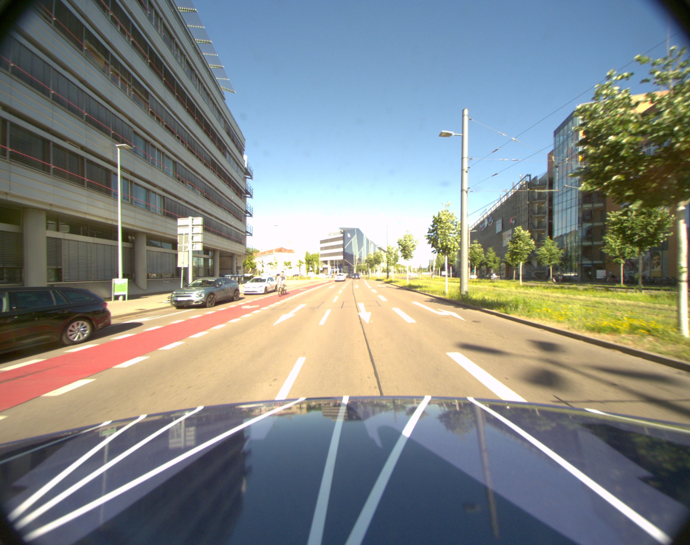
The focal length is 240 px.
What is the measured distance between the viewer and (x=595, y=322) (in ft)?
22.1

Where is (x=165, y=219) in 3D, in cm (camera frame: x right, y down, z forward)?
(-1342, -408, 1795)

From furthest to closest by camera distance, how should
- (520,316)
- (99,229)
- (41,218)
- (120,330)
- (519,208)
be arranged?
(519,208) → (99,229) → (41,218) → (120,330) → (520,316)

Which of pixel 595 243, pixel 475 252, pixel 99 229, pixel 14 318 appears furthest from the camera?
pixel 595 243

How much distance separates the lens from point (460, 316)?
29.2ft

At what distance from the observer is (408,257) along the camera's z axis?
27053mm

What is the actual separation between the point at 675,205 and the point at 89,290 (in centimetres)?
2189

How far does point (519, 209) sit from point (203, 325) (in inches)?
3144

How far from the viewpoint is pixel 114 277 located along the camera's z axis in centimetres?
1489

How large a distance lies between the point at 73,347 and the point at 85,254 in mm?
10957

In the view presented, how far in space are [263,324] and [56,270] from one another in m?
11.8

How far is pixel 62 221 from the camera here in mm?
12170

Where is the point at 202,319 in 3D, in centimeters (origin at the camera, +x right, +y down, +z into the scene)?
(-574, 176, 967)

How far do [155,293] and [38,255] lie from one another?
24.0 feet

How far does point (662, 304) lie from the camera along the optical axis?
478 inches

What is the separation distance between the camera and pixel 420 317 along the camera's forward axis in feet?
29.4

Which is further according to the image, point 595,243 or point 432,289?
point 595,243

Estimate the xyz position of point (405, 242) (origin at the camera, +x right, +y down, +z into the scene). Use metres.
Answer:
(6.46, -3.56, 26.71)

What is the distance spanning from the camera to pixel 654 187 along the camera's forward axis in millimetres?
4460

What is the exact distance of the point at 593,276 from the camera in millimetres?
39974

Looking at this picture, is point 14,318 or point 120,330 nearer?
point 14,318

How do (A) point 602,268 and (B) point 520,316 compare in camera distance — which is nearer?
(B) point 520,316

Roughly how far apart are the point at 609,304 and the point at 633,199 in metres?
11.4
